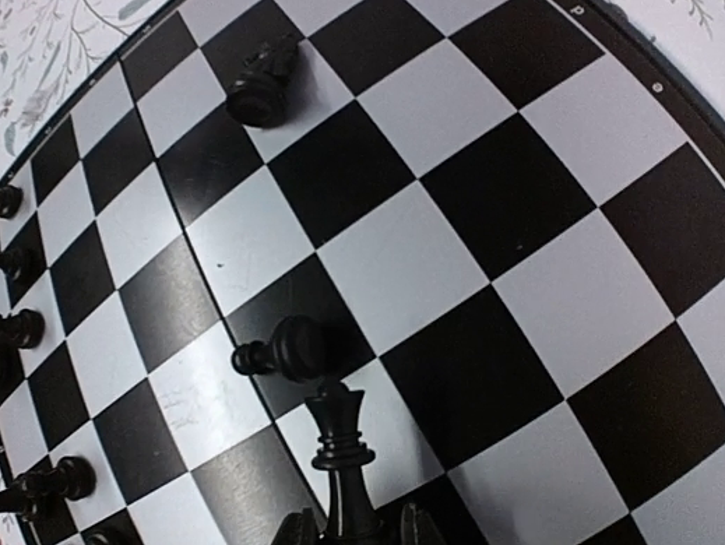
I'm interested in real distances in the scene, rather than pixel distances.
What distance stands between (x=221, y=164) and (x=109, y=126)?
64 millimetres

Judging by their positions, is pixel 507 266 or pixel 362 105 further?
pixel 362 105

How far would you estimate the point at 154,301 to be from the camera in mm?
136

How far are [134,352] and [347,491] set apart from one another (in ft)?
0.280

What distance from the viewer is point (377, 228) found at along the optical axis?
11.7cm

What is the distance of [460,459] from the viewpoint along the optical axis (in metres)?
0.101

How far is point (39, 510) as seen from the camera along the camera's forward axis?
13.4 centimetres

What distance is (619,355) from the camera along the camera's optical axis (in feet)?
0.309

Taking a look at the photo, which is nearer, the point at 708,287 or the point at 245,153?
the point at 708,287

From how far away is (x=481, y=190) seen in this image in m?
0.111

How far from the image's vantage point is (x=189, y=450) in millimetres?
122

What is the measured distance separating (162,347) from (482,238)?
9.5 centimetres

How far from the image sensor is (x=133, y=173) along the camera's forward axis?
0.491ft

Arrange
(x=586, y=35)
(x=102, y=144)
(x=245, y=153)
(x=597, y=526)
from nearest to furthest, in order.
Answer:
1. (x=597, y=526)
2. (x=586, y=35)
3. (x=245, y=153)
4. (x=102, y=144)

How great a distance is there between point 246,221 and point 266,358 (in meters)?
0.040

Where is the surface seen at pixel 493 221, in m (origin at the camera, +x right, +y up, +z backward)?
(0.031, 0.012, -0.109)

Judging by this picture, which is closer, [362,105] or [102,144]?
[362,105]

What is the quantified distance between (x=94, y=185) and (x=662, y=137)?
183 millimetres

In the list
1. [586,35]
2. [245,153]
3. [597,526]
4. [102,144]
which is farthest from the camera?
[102,144]

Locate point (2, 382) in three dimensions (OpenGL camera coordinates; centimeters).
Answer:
(-14.8, -4.4, -15.4)

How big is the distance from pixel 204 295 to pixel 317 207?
4.1cm

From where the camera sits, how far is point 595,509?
0.292 ft

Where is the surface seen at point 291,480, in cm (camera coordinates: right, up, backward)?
(-1.8, -5.2, -11.2)
